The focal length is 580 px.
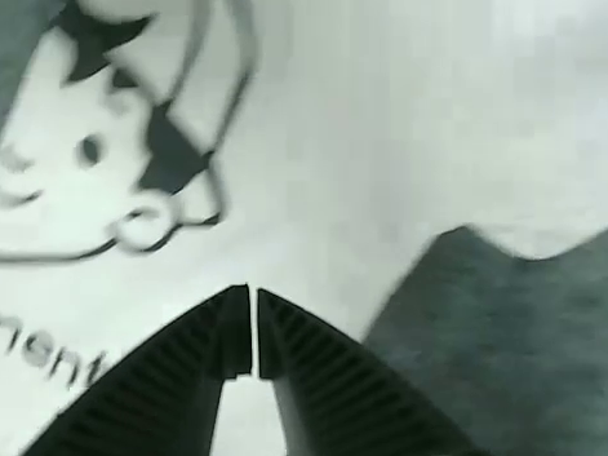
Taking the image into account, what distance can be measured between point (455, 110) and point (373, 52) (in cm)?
3.4

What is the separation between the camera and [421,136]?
0.199 meters

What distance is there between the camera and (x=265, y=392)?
23.1 cm

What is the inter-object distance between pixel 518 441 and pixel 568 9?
157 mm

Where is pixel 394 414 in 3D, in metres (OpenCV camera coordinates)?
(0.014, 0.029, 0.093)

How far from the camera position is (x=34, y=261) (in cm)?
22.1

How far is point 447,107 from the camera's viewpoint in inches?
7.71

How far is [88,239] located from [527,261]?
160 millimetres

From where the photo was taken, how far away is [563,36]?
0.187 meters

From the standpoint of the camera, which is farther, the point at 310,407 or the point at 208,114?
the point at 208,114

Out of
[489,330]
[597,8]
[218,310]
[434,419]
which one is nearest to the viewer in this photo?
[434,419]

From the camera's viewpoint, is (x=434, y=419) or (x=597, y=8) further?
(x=597, y=8)

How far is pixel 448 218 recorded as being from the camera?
20.7 centimetres

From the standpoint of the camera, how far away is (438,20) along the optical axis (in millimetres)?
188

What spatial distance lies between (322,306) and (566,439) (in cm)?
10.6

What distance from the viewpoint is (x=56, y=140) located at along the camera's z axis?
0.207 metres

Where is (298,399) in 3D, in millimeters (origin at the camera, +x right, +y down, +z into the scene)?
(-1, 29, 100)

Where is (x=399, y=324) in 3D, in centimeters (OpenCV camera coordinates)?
(3.5, 3.6, 22.0)

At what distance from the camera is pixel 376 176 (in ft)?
0.669

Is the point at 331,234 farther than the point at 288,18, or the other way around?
the point at 331,234

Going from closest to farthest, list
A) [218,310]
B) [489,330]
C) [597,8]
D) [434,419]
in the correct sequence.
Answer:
[434,419]
[218,310]
[597,8]
[489,330]

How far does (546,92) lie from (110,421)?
0.548 ft

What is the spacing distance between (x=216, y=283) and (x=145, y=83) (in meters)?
0.077
